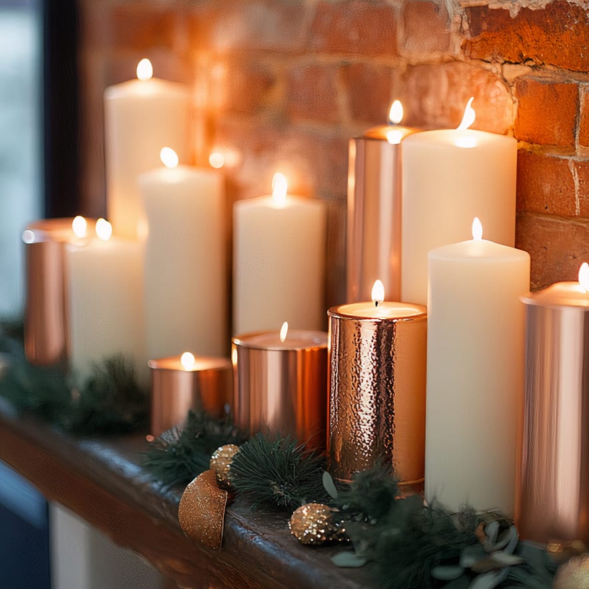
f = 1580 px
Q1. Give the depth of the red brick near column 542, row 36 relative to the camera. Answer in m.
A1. 1.433 metres, roughly.

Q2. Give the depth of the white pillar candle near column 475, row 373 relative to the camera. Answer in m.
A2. 1.318 metres, roughly.

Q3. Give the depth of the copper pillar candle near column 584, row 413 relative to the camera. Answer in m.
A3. 1.225 metres, roughly.

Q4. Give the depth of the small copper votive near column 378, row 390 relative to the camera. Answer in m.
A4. 1.374 metres, roughly.

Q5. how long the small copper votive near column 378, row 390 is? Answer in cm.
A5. Probably 16.6 centimetres.

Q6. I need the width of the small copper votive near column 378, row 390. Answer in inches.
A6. It's about 3.2 inches across.

